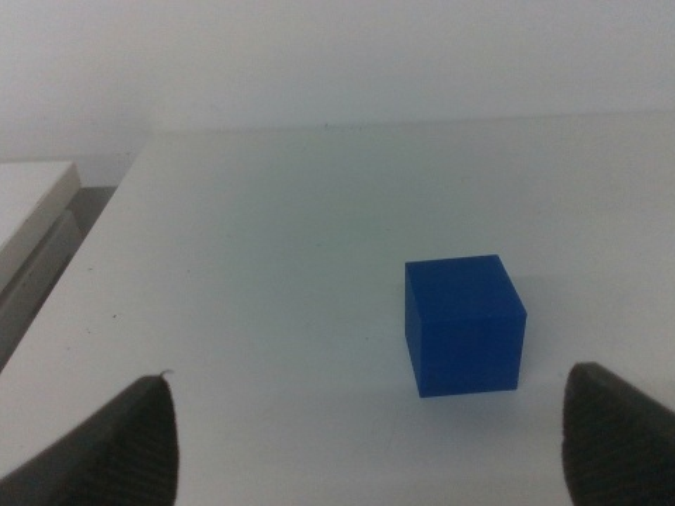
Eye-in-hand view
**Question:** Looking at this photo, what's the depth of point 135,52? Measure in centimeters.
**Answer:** 58.2 cm

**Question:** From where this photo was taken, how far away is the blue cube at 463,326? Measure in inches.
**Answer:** 11.4 in

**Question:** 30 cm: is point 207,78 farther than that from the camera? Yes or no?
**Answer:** yes

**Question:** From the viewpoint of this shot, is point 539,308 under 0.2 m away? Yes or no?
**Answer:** no

